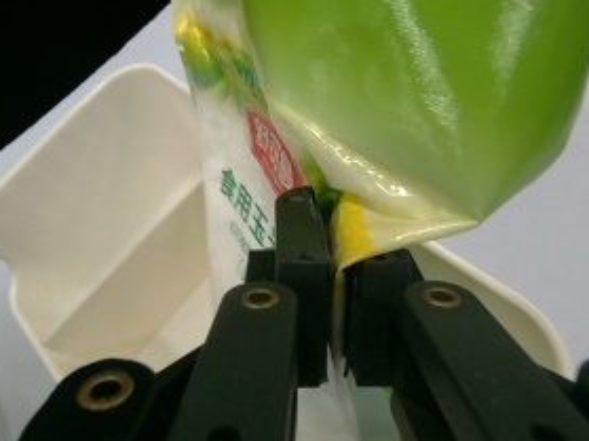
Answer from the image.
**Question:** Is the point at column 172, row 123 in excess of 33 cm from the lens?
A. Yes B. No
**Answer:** B.

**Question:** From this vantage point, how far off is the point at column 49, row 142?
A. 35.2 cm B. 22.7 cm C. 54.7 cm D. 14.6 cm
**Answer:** B.

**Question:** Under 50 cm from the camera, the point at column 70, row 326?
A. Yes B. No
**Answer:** A.

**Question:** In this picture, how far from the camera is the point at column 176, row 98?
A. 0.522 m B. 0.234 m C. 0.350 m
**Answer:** B.

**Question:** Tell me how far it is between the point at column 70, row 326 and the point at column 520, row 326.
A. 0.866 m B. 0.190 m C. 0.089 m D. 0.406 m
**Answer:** B.

